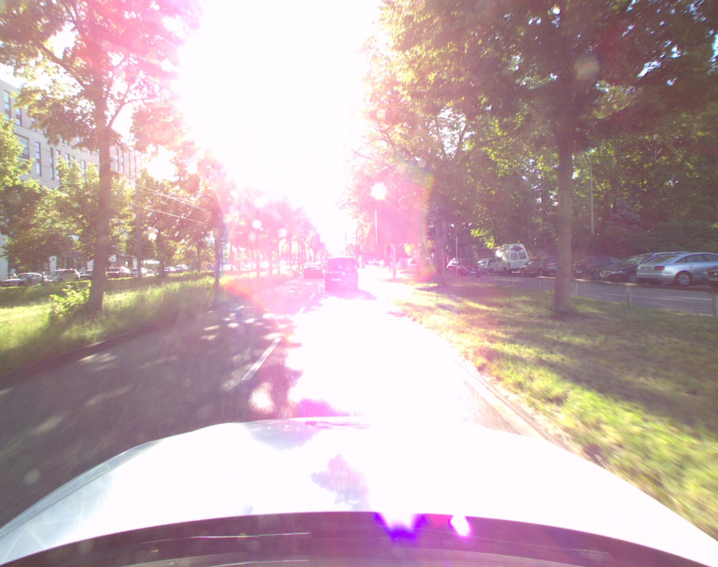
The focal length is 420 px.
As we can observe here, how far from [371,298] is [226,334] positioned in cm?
938

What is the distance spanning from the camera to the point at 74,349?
22.0ft

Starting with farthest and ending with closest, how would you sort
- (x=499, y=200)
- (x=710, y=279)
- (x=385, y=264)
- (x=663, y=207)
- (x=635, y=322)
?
(x=385, y=264), (x=663, y=207), (x=499, y=200), (x=710, y=279), (x=635, y=322)

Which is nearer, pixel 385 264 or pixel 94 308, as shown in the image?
pixel 94 308

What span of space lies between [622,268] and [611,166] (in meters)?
22.8

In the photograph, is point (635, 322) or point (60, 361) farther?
point (635, 322)

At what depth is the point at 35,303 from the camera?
16.8 metres

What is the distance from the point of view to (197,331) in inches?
367

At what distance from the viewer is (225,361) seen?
6.47 m

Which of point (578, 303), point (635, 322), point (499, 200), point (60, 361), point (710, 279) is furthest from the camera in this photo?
point (499, 200)

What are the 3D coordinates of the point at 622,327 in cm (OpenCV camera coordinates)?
(495, 80, 829)

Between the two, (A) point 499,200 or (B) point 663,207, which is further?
(B) point 663,207

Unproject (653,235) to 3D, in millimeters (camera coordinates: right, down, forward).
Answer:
(20735, -3445, 30809)

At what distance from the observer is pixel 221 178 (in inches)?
747

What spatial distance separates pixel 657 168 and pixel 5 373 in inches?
2026

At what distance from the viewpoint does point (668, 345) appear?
654 cm

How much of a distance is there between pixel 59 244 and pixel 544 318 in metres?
44.1

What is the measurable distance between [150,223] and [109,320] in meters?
31.6

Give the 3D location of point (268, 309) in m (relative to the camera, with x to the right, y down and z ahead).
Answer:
(-3.05, 0.83, 13.69)

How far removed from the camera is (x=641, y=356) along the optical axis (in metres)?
6.12

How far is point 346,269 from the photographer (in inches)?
815

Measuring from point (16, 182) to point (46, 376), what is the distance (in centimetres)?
1885

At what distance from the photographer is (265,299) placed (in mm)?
17319
